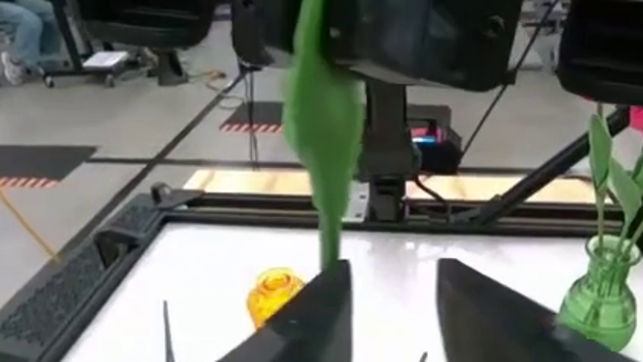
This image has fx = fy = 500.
Which has the larger depth value, the hanging tulip leaf at [318, 106] or the point at [109, 63]?
the point at [109, 63]
Which has the larger depth value, the point at [373, 17] or the point at [71, 352]?
the point at [71, 352]
Which has the larger depth value, the point at [396, 43] or the point at [107, 110]?
the point at [107, 110]
